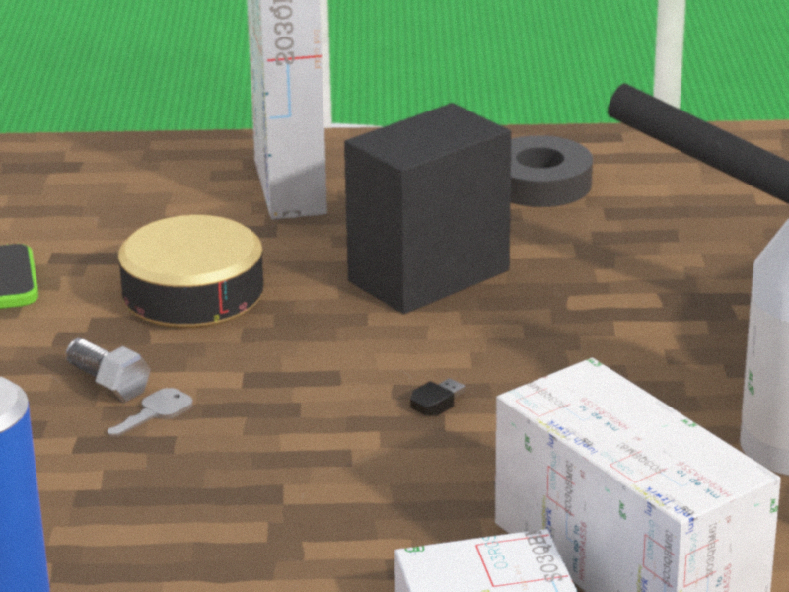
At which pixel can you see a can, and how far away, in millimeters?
(191, 271), 1238 millimeters

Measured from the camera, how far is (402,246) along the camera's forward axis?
1237 mm

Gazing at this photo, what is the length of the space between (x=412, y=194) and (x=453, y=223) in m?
0.042

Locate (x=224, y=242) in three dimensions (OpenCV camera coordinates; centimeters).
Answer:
(-10.1, -3.2, 126.9)

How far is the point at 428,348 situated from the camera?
1227 millimetres

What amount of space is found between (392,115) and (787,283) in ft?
8.049

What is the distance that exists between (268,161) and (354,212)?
0.106 metres

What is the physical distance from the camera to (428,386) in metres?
1.173

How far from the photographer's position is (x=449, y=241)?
126.1 cm

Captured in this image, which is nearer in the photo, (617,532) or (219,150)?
(617,532)

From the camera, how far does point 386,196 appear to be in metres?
1.235

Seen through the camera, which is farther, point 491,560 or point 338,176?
point 338,176

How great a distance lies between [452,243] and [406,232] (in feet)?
0.129

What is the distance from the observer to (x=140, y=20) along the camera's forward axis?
3.868m

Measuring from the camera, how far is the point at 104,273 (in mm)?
1310

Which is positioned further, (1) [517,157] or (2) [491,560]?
(1) [517,157]

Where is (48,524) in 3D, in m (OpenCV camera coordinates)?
(-0.175, 0.116, 1.080)

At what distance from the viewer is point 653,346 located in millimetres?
1225

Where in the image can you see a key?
(156,407)
